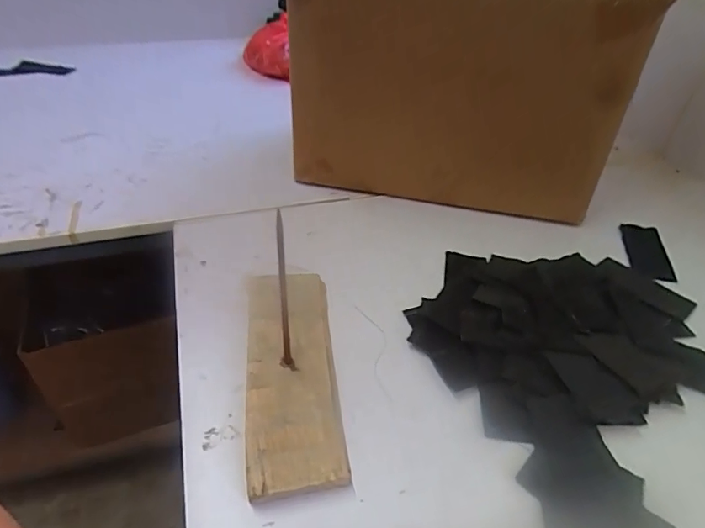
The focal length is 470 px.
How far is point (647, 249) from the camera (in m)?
0.65
